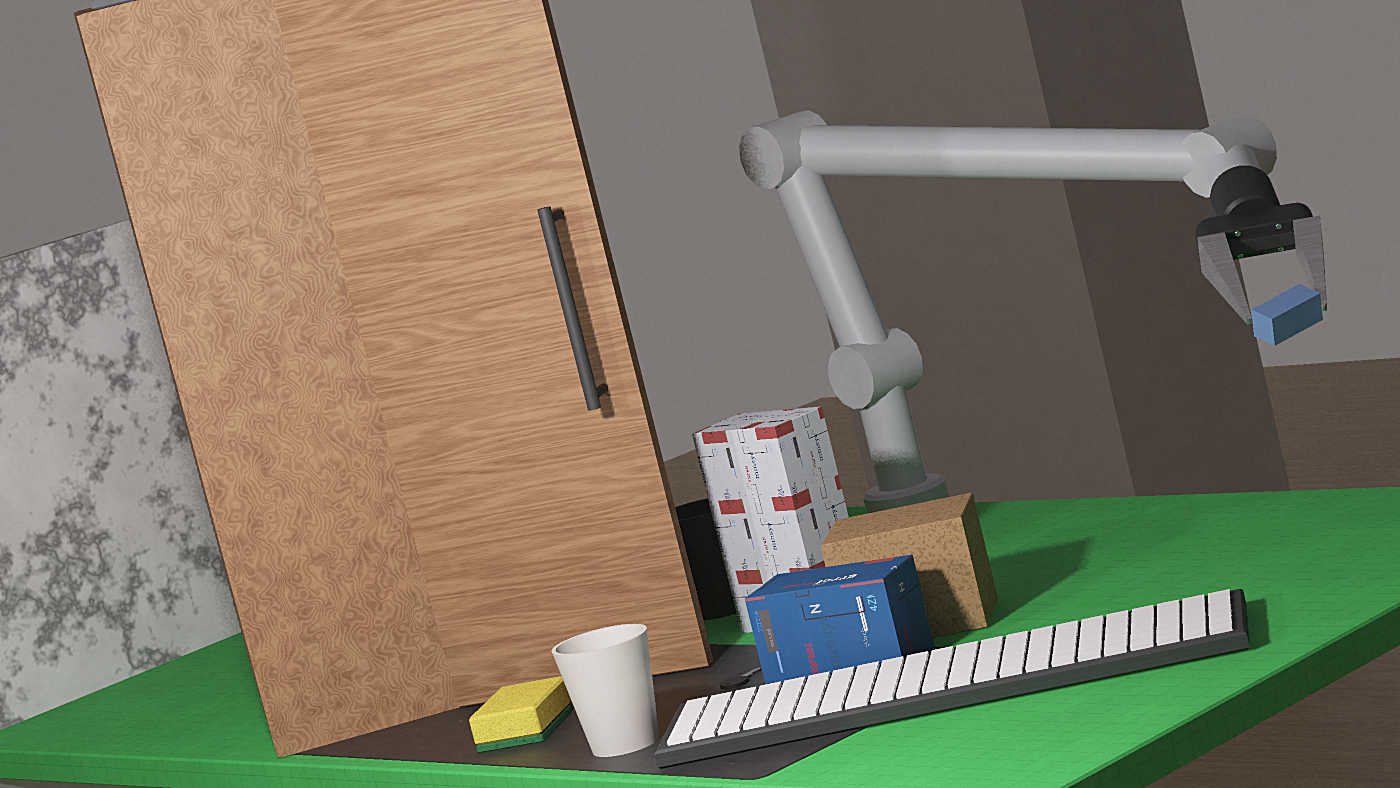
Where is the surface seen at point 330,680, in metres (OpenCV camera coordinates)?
(-0.302, 0.234, 2.938)

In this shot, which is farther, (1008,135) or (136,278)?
(136,278)

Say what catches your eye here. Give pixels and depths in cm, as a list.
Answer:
- key [738,680]: 280.0 cm
- cup [611,687]: 265.7 cm

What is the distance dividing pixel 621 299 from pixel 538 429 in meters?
0.13

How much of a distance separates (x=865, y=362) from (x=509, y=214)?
478 millimetres

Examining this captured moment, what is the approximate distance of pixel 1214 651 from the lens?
2.53 metres

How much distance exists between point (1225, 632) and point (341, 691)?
78.1 centimetres

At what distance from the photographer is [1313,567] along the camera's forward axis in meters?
2.73

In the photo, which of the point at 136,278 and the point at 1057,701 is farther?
the point at 136,278

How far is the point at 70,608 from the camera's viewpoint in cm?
339.3

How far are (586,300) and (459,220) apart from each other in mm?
121

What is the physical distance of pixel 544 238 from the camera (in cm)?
280.1

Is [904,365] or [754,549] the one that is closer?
[754,549]

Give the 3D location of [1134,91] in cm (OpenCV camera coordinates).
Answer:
(67.6, -47.1, 558.7)

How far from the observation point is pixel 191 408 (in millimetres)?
2893

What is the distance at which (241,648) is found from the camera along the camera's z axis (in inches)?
135.39

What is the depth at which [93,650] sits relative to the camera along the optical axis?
3408 mm

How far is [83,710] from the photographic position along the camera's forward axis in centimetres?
333.1
